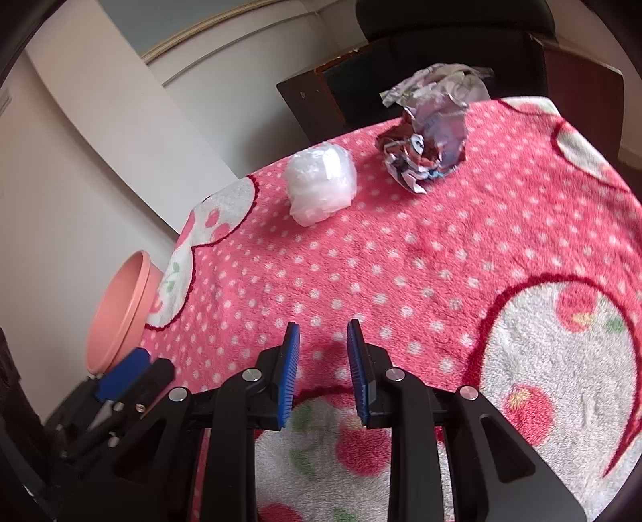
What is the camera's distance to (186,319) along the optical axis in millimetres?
215

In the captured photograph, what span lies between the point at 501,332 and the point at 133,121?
0.880 m

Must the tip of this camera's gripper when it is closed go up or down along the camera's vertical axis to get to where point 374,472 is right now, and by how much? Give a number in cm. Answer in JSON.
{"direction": "down", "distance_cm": 6.2}

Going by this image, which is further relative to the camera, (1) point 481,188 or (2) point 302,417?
(1) point 481,188

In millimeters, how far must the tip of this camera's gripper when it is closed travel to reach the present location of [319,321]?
22

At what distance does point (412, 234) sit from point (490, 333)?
82 mm

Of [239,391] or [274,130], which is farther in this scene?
[274,130]

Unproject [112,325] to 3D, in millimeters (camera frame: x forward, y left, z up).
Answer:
(343, 408, -120)

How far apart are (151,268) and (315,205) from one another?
27.5 cm

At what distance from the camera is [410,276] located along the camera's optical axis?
14.1 centimetres

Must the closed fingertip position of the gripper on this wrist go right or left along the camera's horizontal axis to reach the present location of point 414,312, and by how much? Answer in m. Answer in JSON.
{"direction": "right", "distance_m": 0.049}

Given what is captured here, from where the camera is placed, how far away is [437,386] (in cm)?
9.9

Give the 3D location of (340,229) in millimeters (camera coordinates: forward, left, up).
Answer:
(189, -14, 27)

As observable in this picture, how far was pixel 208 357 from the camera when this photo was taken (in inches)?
6.86

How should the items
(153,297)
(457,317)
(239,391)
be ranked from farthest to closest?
(153,297), (457,317), (239,391)

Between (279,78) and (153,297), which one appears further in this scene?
(279,78)

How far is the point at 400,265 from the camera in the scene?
0.148m

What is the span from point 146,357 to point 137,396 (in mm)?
65

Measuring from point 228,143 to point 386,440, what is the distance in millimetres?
1124

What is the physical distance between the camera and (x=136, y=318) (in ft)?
0.796

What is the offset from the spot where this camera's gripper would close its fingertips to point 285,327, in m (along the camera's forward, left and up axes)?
(0.030, 0.026, -0.005)

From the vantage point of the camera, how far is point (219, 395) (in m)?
0.067

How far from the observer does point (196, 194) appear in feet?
2.350

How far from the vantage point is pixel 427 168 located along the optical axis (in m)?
0.157

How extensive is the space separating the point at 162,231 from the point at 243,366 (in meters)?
0.836

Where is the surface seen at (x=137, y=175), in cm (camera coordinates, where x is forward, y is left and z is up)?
(55.7, 55.5, 26.8)

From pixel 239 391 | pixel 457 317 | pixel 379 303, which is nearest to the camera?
pixel 239 391
